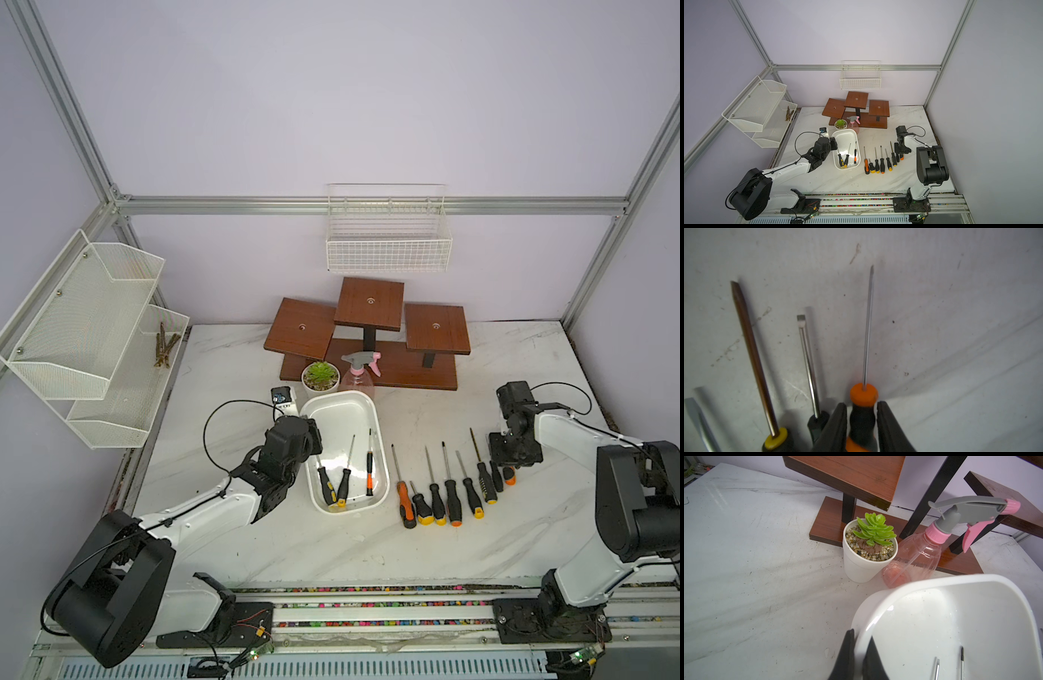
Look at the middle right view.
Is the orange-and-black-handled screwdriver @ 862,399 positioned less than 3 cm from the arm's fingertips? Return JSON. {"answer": true}
